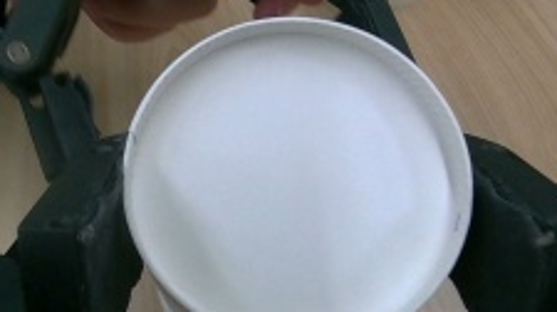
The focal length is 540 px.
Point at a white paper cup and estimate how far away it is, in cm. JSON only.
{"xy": [298, 164], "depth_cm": 9.1}
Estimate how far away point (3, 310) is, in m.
0.064
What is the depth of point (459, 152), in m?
0.088
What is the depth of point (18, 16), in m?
0.130
